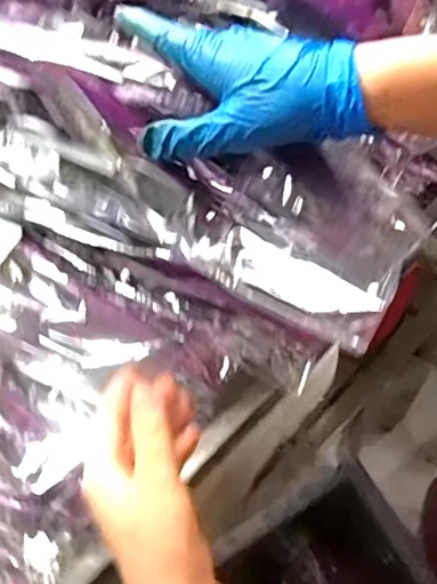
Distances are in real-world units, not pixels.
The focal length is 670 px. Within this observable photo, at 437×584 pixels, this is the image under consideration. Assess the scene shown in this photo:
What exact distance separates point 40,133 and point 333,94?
0.21 metres

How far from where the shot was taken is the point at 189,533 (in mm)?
331

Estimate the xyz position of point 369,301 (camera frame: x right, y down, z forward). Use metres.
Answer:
(0.084, 0.006, 0.369)

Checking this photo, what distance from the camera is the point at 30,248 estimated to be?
0.53 meters

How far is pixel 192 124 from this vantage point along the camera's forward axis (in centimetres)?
40.9

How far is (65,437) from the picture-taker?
1.616 feet

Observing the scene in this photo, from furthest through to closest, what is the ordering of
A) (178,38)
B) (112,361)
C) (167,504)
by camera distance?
(112,361), (178,38), (167,504)

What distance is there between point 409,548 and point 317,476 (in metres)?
0.61

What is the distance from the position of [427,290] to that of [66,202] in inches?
36.47

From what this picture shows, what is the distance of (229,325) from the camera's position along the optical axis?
50.8 centimetres

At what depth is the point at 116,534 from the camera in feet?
1.09

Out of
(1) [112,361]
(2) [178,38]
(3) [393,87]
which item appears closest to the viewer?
(3) [393,87]

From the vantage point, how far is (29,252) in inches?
20.89

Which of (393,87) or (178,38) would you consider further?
(178,38)

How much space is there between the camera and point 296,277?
0.39m

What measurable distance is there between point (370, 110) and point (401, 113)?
19mm

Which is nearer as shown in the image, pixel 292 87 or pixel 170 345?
pixel 292 87

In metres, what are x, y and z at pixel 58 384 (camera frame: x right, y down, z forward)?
(-0.117, 0.069, 0.495)

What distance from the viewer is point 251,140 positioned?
394mm

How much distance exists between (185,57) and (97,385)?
224 mm

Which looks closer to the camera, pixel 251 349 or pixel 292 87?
pixel 292 87

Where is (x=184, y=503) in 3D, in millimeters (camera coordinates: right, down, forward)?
(-18, 110, 337)

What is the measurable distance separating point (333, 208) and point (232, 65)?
4.16 inches
